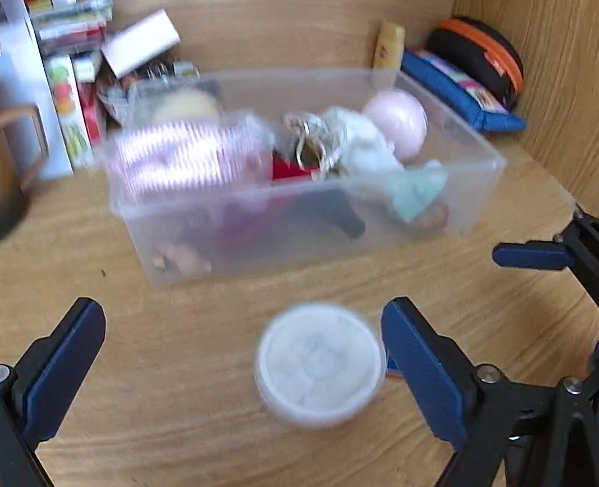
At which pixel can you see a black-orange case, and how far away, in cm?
(483,57), 34.9 cm

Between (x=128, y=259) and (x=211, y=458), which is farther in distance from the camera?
(x=128, y=259)

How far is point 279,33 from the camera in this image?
1.207 ft

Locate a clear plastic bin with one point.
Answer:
(457, 200)

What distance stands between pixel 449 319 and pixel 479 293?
4.0 cm

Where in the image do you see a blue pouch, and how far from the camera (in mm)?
(463,94), 349 mm

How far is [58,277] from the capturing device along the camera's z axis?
193mm

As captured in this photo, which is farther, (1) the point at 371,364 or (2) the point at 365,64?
(2) the point at 365,64

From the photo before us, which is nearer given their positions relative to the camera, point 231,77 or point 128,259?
point 128,259

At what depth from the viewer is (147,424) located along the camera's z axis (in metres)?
0.148

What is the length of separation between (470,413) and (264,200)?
13.4 centimetres

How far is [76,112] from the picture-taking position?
236 mm

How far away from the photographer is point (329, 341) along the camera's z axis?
167 millimetres

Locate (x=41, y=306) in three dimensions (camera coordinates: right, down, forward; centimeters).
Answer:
(-16.4, 4.7, 17.6)

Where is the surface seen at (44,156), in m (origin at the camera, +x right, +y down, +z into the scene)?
(-0.200, -0.065, 0.211)

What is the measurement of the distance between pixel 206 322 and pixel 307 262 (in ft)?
0.256

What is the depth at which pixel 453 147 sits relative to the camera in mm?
261

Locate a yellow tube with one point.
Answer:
(389, 46)

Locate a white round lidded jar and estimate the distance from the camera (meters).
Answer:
(318, 363), 0.159 meters

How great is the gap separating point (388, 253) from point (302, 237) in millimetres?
77

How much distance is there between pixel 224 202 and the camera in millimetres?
162

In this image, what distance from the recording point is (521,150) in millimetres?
402
